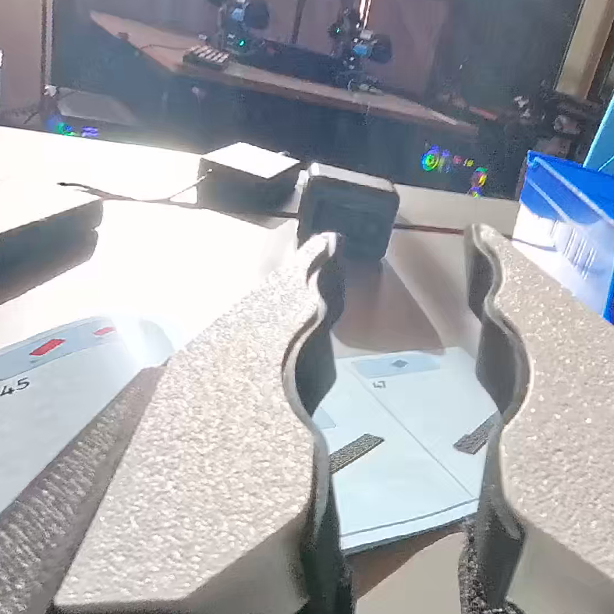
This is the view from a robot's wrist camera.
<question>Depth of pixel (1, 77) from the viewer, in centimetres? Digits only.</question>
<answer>340.1</answer>
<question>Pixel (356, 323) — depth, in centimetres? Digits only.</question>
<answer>40.8</answer>
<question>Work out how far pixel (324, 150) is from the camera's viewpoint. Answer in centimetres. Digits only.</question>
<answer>297.4</answer>
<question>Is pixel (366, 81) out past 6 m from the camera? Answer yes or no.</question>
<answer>No.</answer>
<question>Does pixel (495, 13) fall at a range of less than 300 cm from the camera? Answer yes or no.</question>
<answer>No.</answer>
